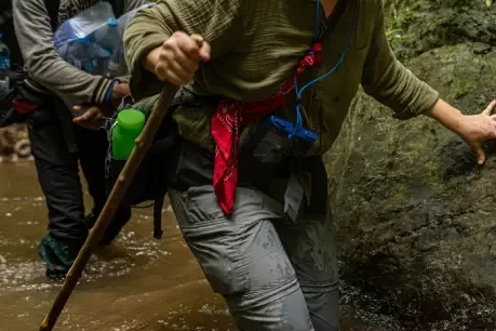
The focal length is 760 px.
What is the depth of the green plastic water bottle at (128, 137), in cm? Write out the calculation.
Endpoints: (136, 109), (113, 158)
Real size ≈ 21.6 cm
Size in pixels = √((136 − 113)² + (158 − 109)²) = 54 px
Depth = focal length × real size / size in pixels = 760 × 21.6 / 54 = 304.0 cm
